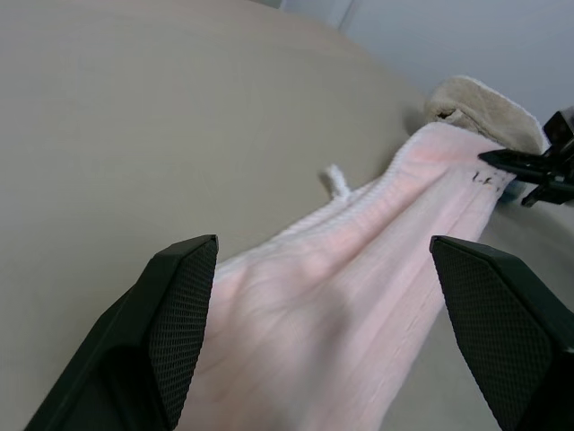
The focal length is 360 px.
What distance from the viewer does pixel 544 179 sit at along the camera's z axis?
38.1 centimetres

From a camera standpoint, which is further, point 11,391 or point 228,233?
point 228,233

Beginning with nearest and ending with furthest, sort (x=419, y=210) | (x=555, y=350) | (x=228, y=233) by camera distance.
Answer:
(x=555, y=350) < (x=228, y=233) < (x=419, y=210)

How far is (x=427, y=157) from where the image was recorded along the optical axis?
1.215 ft

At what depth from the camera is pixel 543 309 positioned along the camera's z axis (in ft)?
0.21

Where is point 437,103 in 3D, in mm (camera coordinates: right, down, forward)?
(170, -131, 399)

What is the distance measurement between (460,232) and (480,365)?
24.0cm

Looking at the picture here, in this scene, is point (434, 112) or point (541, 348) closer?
point (541, 348)

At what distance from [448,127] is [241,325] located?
0.34 m

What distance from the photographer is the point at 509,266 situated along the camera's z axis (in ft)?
0.24

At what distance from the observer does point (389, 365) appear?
16.3 cm

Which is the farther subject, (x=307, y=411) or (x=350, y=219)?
(x=350, y=219)

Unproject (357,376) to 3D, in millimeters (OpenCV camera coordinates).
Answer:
(30, 69, 154)

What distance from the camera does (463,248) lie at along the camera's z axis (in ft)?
0.29

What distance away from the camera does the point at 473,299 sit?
8.2cm

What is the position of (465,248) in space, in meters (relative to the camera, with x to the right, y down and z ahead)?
(0.044, 0.007, 0.087)

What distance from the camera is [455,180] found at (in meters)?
0.35

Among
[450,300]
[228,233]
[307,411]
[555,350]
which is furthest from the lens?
[228,233]

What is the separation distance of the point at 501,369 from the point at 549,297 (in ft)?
0.06

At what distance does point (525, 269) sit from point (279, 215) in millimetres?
174

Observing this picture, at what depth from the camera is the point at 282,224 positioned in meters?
0.23

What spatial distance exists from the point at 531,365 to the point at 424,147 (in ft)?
1.12
